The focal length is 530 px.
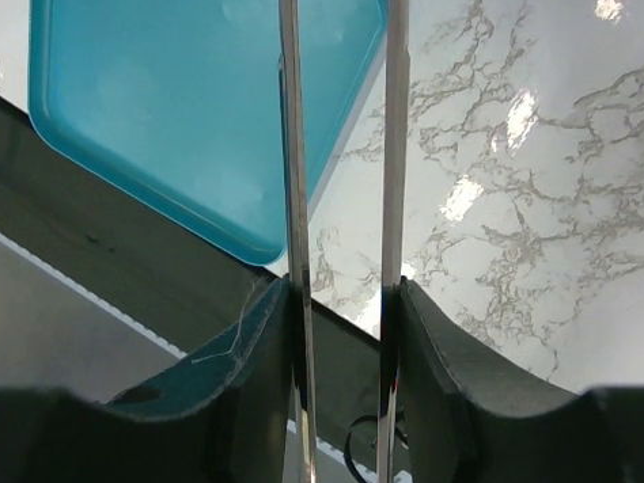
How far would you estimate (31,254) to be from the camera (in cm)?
43.1

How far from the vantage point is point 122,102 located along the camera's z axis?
1.050 ft

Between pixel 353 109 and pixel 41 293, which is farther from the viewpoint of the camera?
pixel 41 293

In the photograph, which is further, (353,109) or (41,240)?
(41,240)

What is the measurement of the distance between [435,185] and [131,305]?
0.867ft

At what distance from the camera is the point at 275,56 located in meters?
0.266

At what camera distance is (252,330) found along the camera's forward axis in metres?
0.107

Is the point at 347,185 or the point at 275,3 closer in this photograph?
the point at 275,3

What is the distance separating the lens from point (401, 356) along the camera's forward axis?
134 mm

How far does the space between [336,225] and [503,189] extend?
0.320 ft

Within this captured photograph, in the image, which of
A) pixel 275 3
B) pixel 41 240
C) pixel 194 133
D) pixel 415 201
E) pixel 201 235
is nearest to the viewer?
pixel 275 3

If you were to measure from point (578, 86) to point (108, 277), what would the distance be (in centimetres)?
34.4

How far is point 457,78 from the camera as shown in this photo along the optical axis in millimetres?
237

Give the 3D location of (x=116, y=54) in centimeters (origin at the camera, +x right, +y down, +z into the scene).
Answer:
(-11.7, -10.7, 30.3)

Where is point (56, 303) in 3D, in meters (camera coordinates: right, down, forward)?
(-0.222, 0.051, 0.458)

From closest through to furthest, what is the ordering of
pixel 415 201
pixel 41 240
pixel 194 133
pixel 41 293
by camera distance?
1. pixel 415 201
2. pixel 194 133
3. pixel 41 240
4. pixel 41 293

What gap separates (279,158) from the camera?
0.299 meters

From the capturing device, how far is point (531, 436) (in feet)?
0.147

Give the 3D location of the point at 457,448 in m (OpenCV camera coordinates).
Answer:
(0.016, 0.024, 0.062)

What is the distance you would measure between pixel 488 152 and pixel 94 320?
0.351 meters

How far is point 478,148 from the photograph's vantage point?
25.1 cm

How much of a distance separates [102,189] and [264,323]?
11.47 inches

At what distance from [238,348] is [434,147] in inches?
7.46
